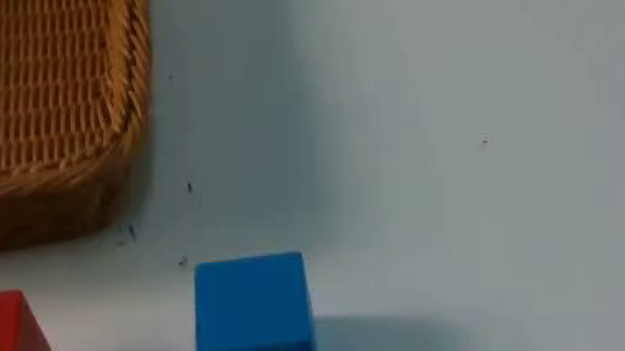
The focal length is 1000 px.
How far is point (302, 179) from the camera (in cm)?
55.5
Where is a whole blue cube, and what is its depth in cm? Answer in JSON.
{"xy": [255, 335], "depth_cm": 42.5}
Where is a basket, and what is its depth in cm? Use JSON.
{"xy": [0, 51], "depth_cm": 63.1}
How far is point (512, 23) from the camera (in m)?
0.636
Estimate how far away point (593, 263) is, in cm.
50.7
